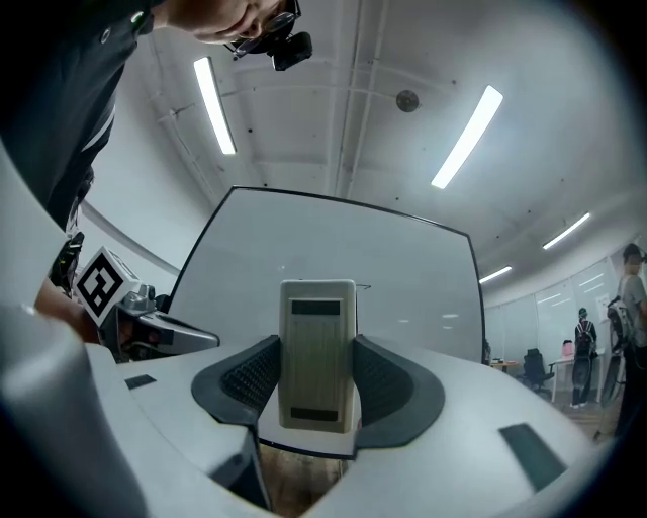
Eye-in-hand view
Q: Camera-to-point (x=270, y=176) range?
A: approximately 261.7 cm
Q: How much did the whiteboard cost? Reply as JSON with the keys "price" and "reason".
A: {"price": null, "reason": "The photo can't show what the whiteboard cost."}
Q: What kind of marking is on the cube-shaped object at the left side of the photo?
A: A black-and-white square marker pattern
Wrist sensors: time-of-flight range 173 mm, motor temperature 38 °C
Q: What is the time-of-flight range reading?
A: 173 mm
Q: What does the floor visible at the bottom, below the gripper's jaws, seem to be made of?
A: Wood or wood-look planks
Q: Could you check which is nearer to the camera, point (x=404, y=233) or the spot at (x=317, y=354)?
A: the spot at (x=317, y=354)
